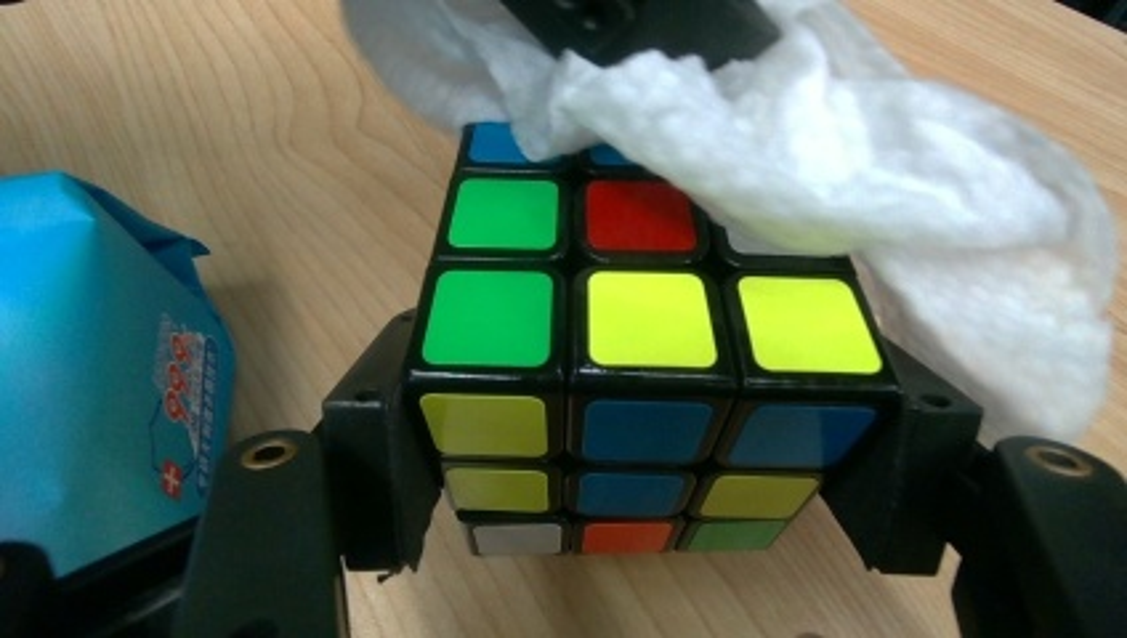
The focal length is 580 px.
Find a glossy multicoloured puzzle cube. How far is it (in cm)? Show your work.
Pixel: (652, 378)
Edge pixels: (417, 323), (881, 427)
Size in the image = √((881 − 417)² + (427 − 323)²) = 476 px
True size ≈ 5.2 cm
Depth = focal length × true size ÷ size in the image = 580 × 5.2 ÷ 476 = 6.3 cm
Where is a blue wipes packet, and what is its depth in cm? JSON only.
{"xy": [115, 338], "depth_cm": 10.3}
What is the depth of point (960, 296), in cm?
7.0
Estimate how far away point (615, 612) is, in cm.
12.6
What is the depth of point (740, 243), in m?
0.071
